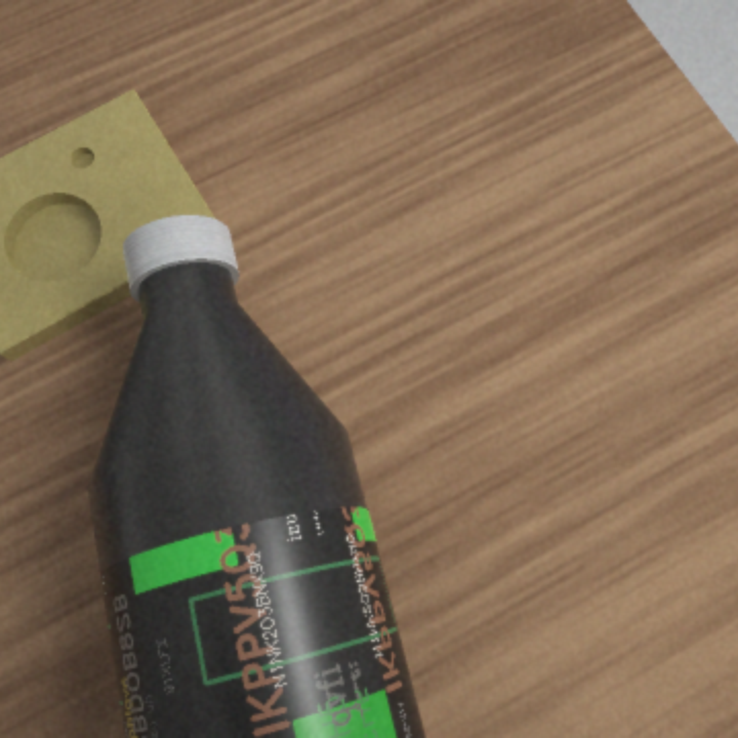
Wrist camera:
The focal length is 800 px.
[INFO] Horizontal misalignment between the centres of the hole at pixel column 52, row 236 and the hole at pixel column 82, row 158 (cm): 2.9
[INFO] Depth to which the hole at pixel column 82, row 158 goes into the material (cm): 0.4
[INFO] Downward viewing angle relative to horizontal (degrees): 73
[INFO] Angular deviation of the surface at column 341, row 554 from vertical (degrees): 42
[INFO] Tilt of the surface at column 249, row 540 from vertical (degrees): 77
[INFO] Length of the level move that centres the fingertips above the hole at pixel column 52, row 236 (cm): 15.3
